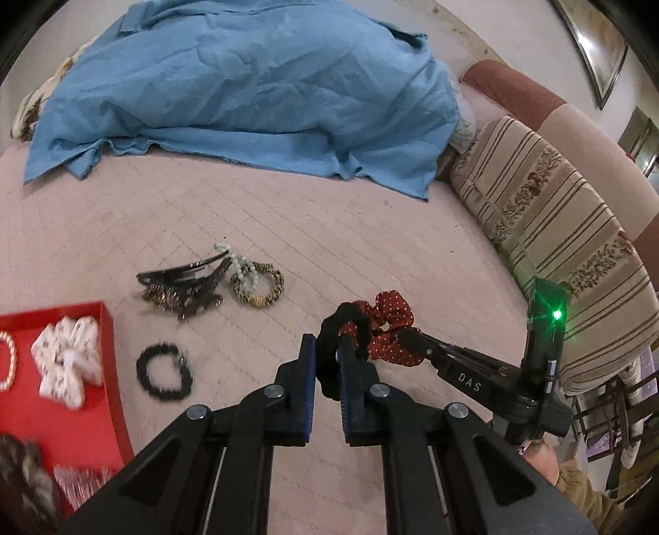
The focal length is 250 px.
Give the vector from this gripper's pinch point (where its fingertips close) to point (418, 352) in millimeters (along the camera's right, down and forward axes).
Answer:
(84, 35, 86)

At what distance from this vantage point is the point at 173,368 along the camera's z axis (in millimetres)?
190

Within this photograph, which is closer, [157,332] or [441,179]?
[157,332]

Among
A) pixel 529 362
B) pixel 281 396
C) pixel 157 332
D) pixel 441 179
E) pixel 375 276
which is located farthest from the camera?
pixel 441 179

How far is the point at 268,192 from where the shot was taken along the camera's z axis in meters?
0.379

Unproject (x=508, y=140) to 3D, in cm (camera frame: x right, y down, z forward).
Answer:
(49.1, -36.9, 47.9)

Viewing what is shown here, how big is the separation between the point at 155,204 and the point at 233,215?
0.119 metres

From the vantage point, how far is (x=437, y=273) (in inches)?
16.42

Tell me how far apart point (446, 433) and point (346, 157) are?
0.561m

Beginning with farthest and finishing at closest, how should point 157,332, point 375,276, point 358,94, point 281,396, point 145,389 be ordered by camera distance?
point 358,94 > point 375,276 > point 157,332 > point 145,389 > point 281,396

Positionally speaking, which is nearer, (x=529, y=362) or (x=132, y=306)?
(x=529, y=362)

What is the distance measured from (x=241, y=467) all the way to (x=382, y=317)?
22.0cm

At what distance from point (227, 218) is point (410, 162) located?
45.7 cm

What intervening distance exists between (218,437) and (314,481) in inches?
6.94

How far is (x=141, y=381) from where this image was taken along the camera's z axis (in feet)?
0.540

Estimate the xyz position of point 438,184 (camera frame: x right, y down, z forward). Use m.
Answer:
(0.347, -0.283, 0.696)

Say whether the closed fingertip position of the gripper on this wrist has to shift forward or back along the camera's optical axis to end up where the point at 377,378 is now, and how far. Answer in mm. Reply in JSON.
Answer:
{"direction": "back", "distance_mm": 45}

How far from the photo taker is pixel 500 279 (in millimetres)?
507

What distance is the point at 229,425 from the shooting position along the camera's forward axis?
0.065 meters

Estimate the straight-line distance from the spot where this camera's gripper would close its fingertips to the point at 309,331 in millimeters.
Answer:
142

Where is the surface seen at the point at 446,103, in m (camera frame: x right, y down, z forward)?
(0.303, -0.440, 0.479)

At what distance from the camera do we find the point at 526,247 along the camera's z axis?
490mm

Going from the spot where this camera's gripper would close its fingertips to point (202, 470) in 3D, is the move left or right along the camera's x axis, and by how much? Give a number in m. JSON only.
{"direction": "left", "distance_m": 0.033}

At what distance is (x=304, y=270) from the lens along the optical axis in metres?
0.316

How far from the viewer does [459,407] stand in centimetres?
6.3

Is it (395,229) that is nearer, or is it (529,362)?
(529,362)

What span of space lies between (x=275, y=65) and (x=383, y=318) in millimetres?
446
